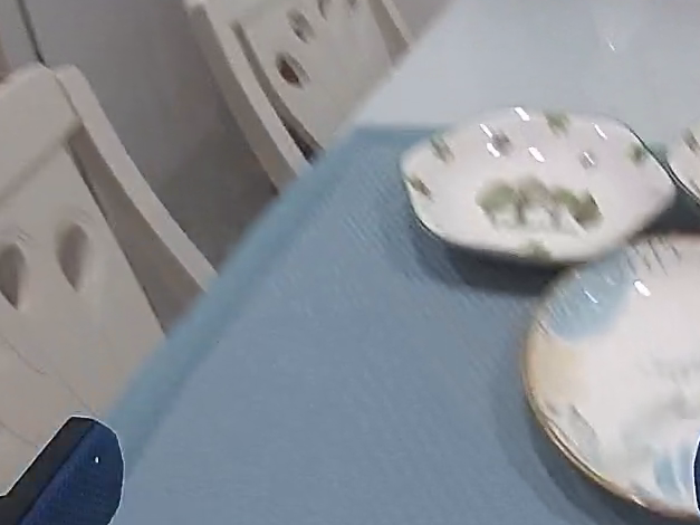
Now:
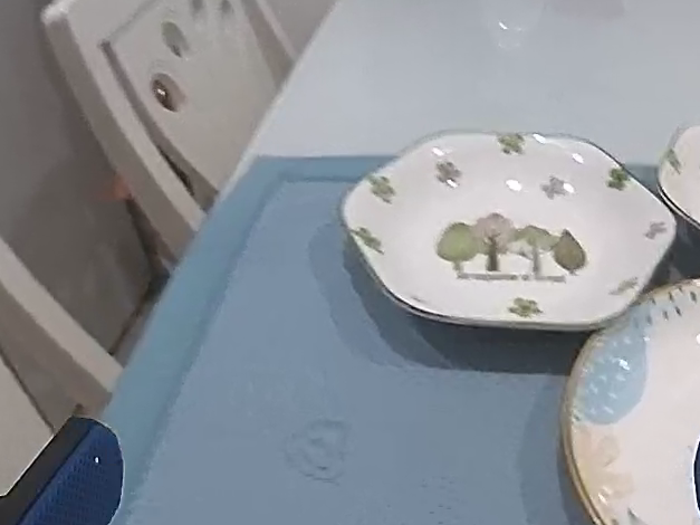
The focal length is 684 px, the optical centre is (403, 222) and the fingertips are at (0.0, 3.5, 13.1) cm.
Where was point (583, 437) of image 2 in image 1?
[546, 345]
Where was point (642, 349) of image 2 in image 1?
[622, 290]
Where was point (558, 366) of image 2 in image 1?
[539, 291]
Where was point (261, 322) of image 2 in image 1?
[329, 247]
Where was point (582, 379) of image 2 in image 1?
[556, 301]
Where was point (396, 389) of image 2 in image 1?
[422, 305]
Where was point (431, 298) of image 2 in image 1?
[461, 235]
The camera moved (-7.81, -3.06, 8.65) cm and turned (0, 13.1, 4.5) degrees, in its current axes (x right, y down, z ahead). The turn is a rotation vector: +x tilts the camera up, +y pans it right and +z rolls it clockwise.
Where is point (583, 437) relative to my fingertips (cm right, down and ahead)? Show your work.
Match in image 1: (546, 345)
Lens distortion: significant, but it mostly cancels in the depth
With the camera's turn undone = (546, 345) rotated by (0, -13.1, -4.5) degrees = (397, 337)
Shift in x = 397 − 583 = -186 px
Pixels from centre = 397 − 403 = -6 px
Depth = (focal length × move right − pixels from centre × move ahead) ÷ shift = (684 × (-7.81) − (-6) × 8.65) ÷ (-186) = (-5342.04 − (-51.9)) ÷ (-186) = -5290.14 ÷ (-186) = 28.4 cm
Right of the camera ≈ 7.9 cm
Down from the camera ≈ 9.5 cm
Offset = (right, down, depth) − fingertips = (7.9, 9.5, 28.4) − (0.0, 3.5, 13.1) = (7.9, 6.0, 15.3) cm
Would the fingertips close on that exact spot? no
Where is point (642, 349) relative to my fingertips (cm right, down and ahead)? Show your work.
Match in image 1: (622, 290)
Lens distortion: significant, but it mostly cancels in the depth
With the camera's turn undone = (622, 290) rotated by (0, -13.1, -4.5) degrees = (463, 276)
Shift in x = 463 − 642 = -179 px
Pixels from centre = 463 − 403 = 60 px
Depth = (focal length × move right − pixels from centre × move ahead) ÷ shift = (684 × (-7.81) − 60 × 8.65) ÷ (-179) = (-5342.04 − 519) ÷ (-179) = -5861.04 ÷ (-179) = 32.7 cm
Right of the camera ≈ 12.1 cm
Down from the camera ≈ 6.4 cm
Offset = (right, down, depth) − fingertips = (12.1, 6.4, 32.7) − (0.0, 3.5, 13.1) = (12.1, 2.9, 19.6) cm
Would the fingertips close on that exact spot? no
